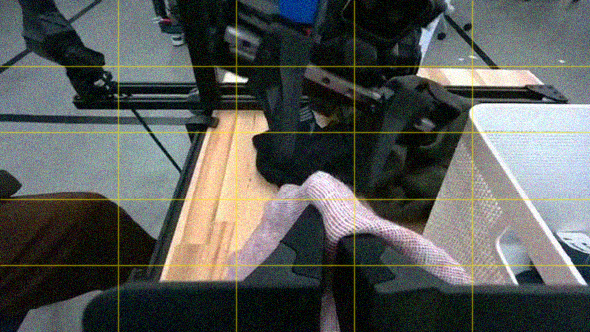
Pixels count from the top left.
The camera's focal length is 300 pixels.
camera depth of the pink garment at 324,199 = 0.093m
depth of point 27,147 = 1.624m
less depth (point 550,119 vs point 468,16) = Point 550,119
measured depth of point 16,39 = 2.546m
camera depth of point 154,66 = 2.242m
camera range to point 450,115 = 0.219m
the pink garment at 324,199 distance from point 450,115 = 0.171m
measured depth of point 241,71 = 0.212m
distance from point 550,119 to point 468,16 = 3.459m
